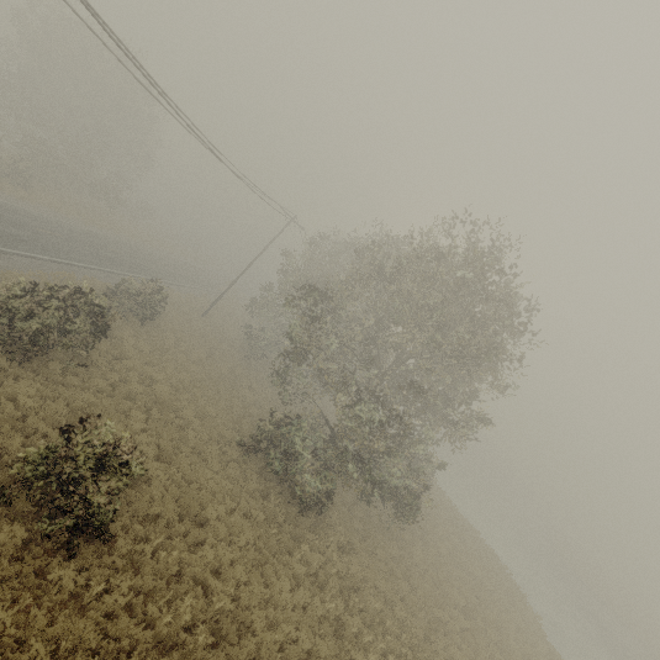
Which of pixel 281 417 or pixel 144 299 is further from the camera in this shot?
pixel 144 299

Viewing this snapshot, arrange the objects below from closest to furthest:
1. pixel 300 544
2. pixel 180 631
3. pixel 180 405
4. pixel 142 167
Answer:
pixel 180 631, pixel 300 544, pixel 180 405, pixel 142 167

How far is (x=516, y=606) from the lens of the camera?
2503 cm

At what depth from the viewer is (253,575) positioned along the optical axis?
39.2ft

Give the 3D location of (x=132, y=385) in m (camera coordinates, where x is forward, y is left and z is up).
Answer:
(16.72, 8.52, -2.43)

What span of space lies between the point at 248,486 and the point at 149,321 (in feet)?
46.3

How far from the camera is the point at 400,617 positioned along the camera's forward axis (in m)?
15.4

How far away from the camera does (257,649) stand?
9.98m

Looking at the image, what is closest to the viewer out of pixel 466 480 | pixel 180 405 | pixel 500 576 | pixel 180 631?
pixel 180 631

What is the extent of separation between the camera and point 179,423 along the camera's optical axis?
56.2 ft

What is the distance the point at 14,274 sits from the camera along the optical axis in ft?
61.8

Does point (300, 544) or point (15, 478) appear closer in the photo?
point (15, 478)

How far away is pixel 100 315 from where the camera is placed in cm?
1444

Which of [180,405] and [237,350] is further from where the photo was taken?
[237,350]

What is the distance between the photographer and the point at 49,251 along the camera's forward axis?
957 inches
